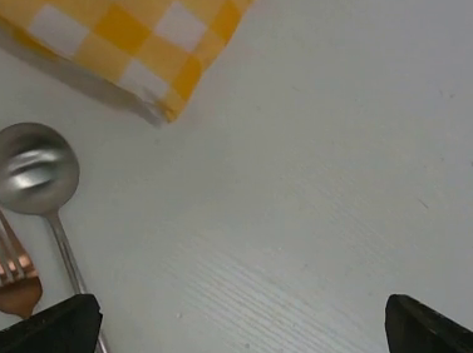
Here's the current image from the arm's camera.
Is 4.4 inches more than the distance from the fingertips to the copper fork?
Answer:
No
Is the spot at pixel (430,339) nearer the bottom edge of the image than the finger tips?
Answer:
Yes
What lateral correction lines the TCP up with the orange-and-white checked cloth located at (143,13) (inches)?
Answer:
2.6 inches left
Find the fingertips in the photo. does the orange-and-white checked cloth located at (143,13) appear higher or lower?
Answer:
Higher
